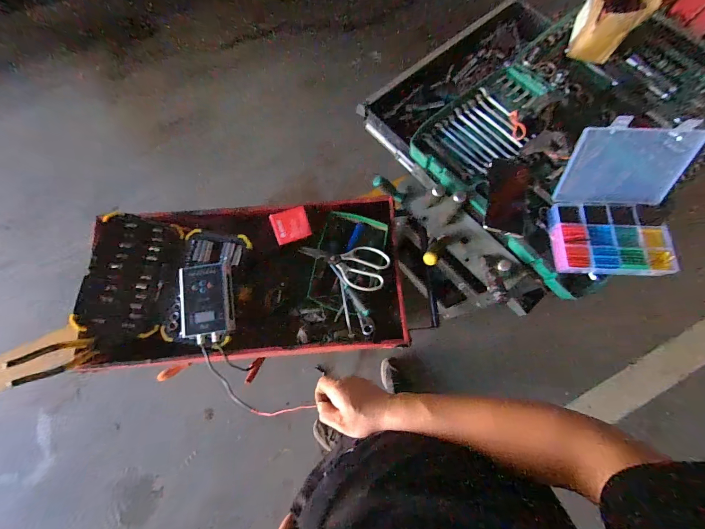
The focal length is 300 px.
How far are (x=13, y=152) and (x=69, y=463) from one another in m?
1.461

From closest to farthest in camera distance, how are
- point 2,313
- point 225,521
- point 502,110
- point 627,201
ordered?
point 627,201
point 502,110
point 225,521
point 2,313

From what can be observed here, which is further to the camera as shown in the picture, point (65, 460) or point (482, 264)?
point (65, 460)

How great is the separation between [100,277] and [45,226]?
4.793 ft

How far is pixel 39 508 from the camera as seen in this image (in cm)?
120.7

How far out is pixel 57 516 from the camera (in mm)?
1213

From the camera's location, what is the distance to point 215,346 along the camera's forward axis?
63.3 cm

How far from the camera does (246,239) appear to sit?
2.296ft

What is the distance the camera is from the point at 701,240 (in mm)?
702

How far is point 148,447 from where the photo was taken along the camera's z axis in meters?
1.291

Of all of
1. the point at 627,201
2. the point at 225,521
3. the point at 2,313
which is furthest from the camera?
the point at 2,313

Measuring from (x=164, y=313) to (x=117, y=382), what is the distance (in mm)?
1026

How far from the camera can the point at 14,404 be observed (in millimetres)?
1278

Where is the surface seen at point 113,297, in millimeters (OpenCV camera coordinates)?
(-509, 70, 649)

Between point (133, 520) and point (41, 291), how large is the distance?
47.51 inches

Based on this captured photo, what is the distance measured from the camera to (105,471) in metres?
1.257

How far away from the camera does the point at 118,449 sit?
1.284m

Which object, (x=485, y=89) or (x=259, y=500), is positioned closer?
(x=485, y=89)

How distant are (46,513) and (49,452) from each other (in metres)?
0.221

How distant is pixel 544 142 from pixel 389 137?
364mm

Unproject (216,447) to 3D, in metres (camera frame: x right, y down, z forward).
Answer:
(-0.568, 0.767, 1.277)

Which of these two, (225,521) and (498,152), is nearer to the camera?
(498,152)

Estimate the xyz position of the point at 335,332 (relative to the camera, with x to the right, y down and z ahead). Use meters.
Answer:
(-0.038, 0.152, 0.676)
